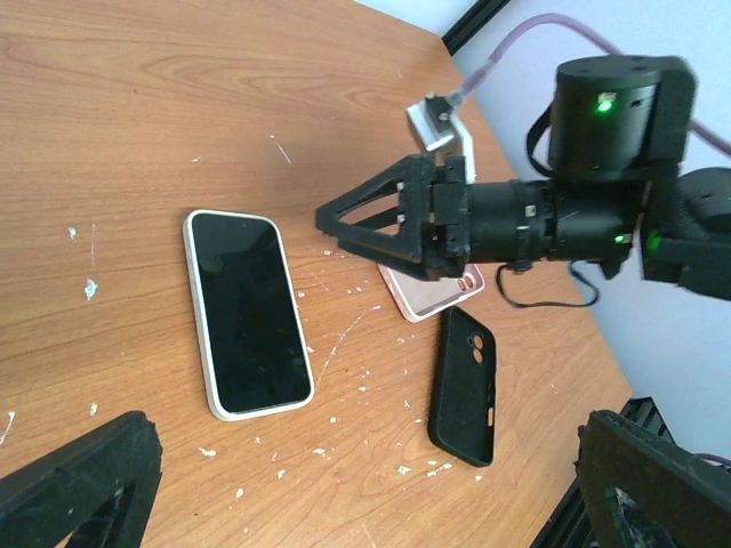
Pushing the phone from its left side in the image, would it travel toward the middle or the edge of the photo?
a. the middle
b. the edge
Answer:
a. the middle
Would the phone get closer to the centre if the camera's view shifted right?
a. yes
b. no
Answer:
b. no
